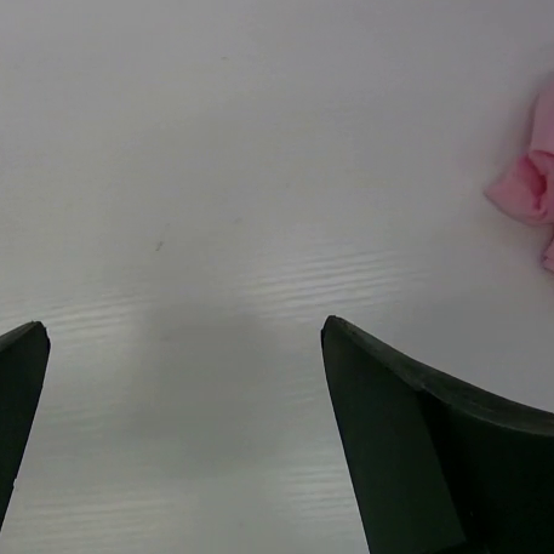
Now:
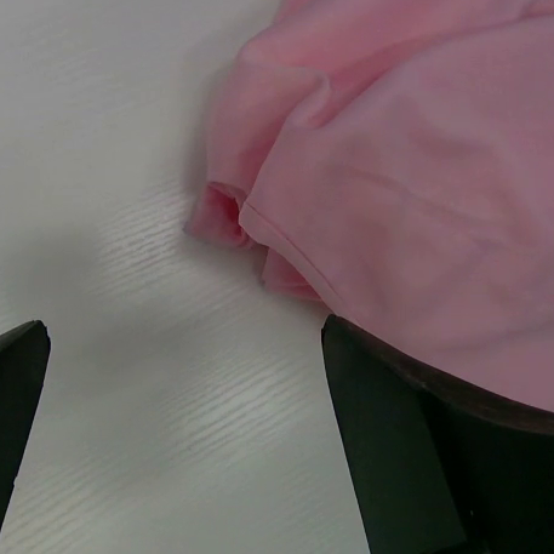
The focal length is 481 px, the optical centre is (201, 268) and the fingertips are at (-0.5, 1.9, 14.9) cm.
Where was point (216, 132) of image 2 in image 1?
[550, 110]
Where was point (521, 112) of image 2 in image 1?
out of view
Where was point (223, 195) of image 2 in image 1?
[535, 170]
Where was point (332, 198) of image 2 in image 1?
out of view
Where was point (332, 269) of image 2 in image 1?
out of view
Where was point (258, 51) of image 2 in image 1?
out of view
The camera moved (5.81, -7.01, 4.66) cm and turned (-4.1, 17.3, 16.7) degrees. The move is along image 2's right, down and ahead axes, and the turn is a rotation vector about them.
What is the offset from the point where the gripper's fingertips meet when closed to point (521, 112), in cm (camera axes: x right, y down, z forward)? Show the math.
Match in image 1: out of view, so can't triangulate
Depth: about 21.5 cm
Right of the camera: about 14.6 cm
Down from the camera: about -7.1 cm
From the fingertips = (right, down, depth) - fingertips = (14.6, -7.1, 21.5) - (-0.5, 1.9, 14.9) = (15.1, -9.0, 6.6) cm
Would the fingertips close on that exact spot? no
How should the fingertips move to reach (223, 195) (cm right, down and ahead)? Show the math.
Match in image 1: (535, 170)
Lens distortion: small
Without the rotation = (535, 170) rotated by (4.1, -17.3, -16.7) degrees = (319, 87)
Shift in y = 87 - 195 = -108 px
Pixels from centre = 87 - 268 = -181 px
Depth = (focal length * move down - pixels from centre * move ahead) / shift = (481 * (-7.01) - (-181) * 4.66) / (-108) = (-3371.81 - (-843.46)) / (-108) = -2528.35 / (-108) = 23.4 cm
Right of the camera = (x - centre x) * depth / focal length = (223 - 201) * 23.4 / 481 = 1.1 cm
Down from the camera = (y - centre y) * depth / focal length = (195 - 268) * 23.4 / 481 = -3.6 cm
From the fingertips = (right, down, depth) - fingertips = (1.1, -3.6, 23.4) - (-0.5, 1.9, 14.9) = (1.6, -5.5, 8.5) cm
Would the fingertips close on that exact spot? no
